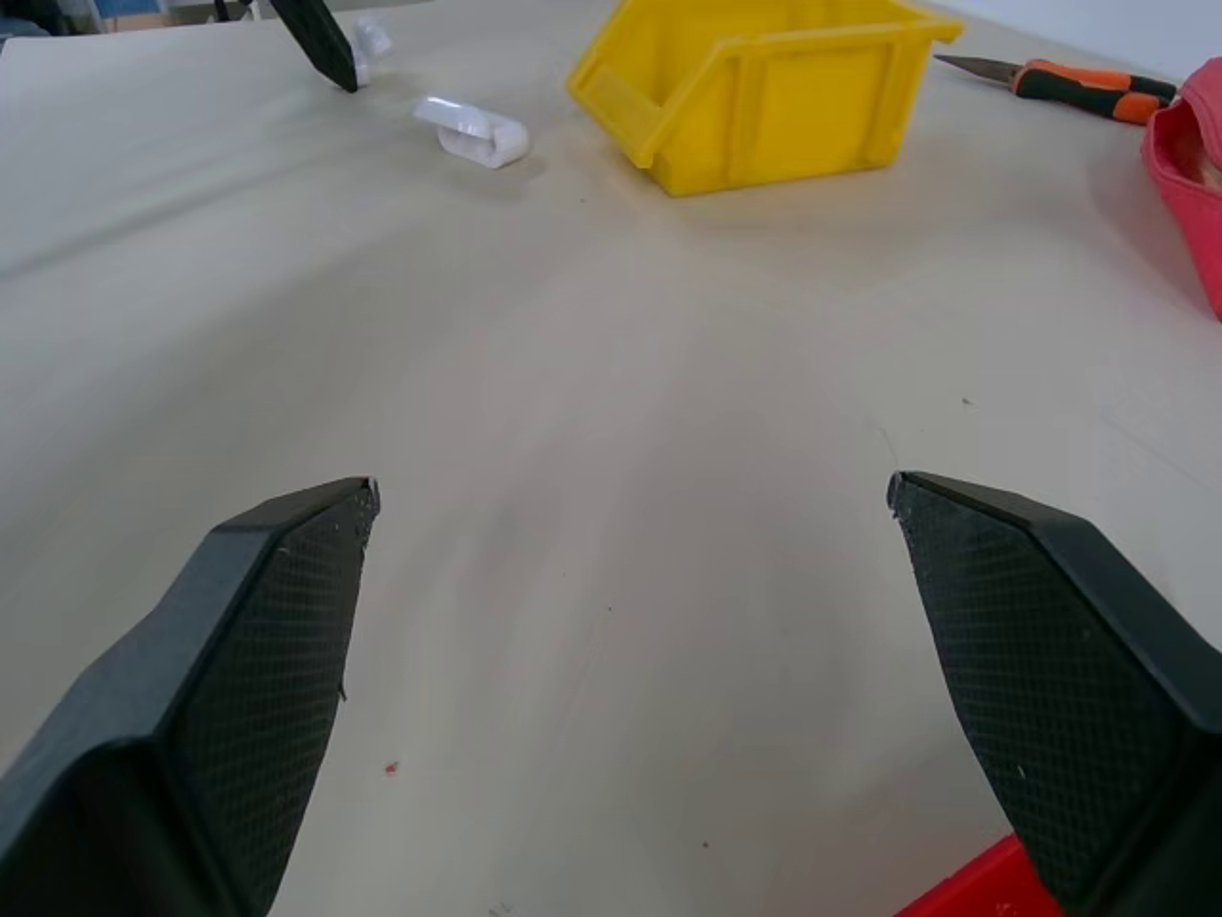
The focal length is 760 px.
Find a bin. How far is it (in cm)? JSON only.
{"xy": [718, 94], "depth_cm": 36.9}
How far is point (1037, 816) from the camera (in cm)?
7.1
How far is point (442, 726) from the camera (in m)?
0.184
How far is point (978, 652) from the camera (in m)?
0.081
